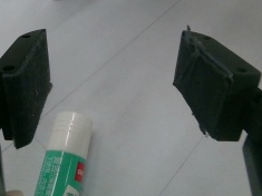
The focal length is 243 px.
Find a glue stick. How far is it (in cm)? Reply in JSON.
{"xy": [64, 161], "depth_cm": 13.7}
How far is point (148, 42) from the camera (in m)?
0.22
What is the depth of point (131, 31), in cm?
22.3
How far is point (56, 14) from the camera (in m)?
0.23
